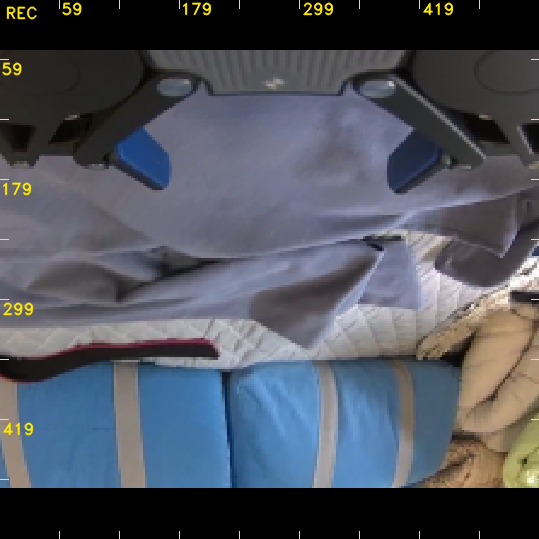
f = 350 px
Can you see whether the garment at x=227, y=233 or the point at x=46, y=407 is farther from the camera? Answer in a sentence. Depth comparison of the garment at x=227, y=233 and the point at x=46, y=407: the farther is the point at x=46, y=407.
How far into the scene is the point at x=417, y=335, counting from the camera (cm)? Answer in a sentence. From where the picture was taken, the point at x=417, y=335 is about 69.8 cm away.
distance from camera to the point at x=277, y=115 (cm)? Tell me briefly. The depth of the point at x=277, y=115 is 21.3 cm.
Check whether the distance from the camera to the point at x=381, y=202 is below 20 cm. no
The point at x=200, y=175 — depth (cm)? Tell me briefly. The depth of the point at x=200, y=175 is 23.2 cm.
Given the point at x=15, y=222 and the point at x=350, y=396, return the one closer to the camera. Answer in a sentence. In this photo, of the point at x=15, y=222 and the point at x=350, y=396, the one closer to the camera is the point at x=15, y=222.
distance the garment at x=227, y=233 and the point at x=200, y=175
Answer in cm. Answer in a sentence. Going straight from the garment at x=227, y=233 to the point at x=200, y=175 covers 5.2 cm.
